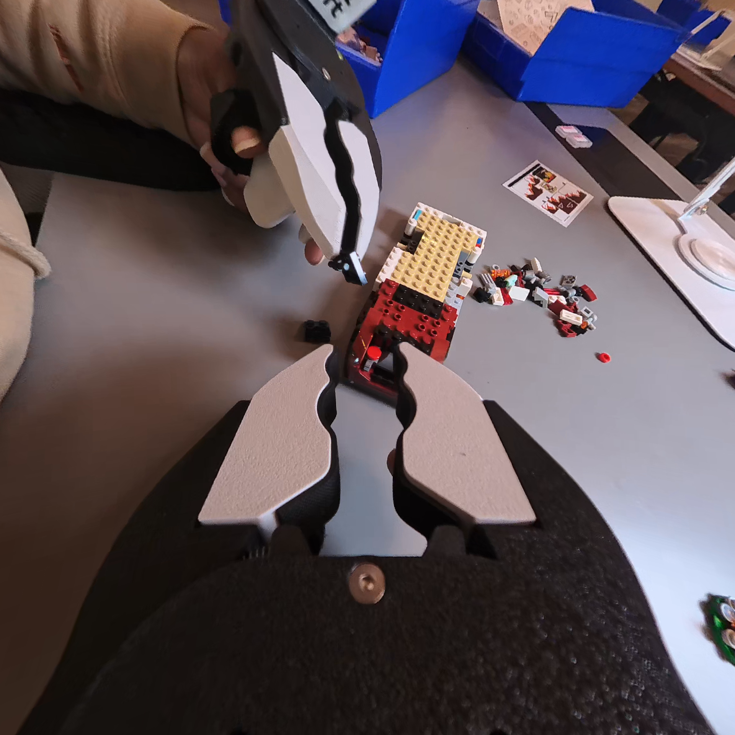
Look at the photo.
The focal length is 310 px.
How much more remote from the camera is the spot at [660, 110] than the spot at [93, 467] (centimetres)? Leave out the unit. 130.3
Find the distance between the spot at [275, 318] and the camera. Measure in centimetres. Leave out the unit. 20.2
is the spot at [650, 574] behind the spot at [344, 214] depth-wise Yes.
